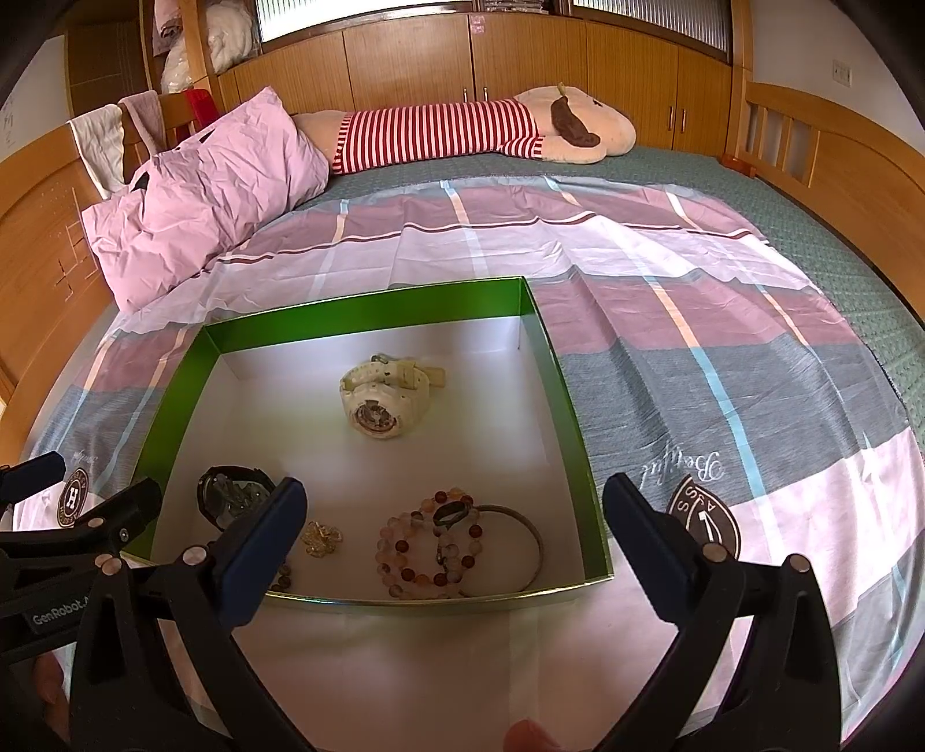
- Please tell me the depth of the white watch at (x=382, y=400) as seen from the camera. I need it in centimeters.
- About 22.8cm.
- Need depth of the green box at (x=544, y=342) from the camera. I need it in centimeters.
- Maybe 20.8cm.
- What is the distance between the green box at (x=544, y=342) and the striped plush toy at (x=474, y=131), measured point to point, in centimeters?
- Around 82.5cm, point to point.
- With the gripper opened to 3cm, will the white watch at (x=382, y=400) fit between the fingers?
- no
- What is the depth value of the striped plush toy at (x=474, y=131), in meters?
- About 0.759m.
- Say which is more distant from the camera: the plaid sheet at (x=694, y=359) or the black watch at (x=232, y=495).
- The plaid sheet is the farther one.
